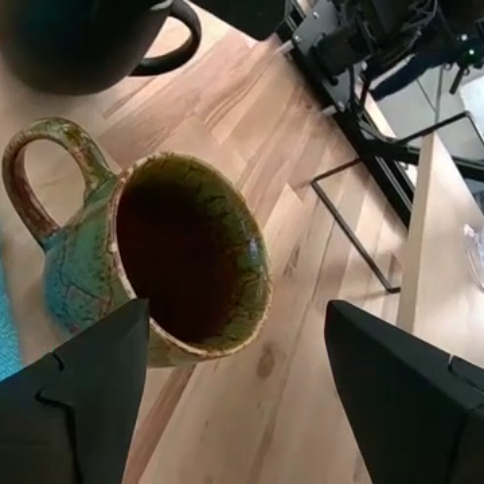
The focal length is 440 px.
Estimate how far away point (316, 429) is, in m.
0.415
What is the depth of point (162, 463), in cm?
29.2
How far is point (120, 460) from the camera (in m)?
0.085
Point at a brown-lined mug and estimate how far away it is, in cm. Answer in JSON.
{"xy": [159, 241], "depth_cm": 26.9}
